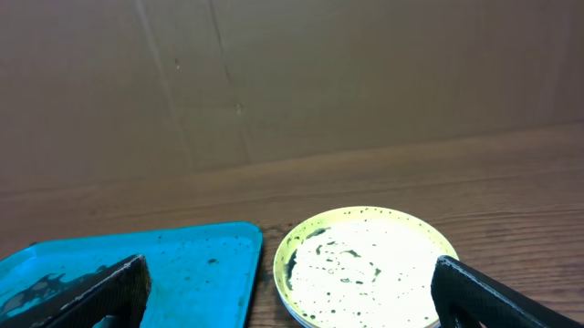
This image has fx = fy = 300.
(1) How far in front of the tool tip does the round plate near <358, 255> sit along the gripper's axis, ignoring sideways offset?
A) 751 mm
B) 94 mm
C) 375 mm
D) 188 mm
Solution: D)
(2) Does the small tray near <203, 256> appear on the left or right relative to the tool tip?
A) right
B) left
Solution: B)
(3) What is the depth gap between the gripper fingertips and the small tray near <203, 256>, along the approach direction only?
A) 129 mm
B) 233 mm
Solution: B)
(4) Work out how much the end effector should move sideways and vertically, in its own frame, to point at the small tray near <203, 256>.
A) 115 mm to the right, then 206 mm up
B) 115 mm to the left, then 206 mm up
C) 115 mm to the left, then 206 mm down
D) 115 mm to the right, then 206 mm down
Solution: C)
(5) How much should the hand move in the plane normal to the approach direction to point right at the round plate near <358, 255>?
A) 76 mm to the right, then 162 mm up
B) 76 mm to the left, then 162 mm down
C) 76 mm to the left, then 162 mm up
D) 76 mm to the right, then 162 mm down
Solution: D)
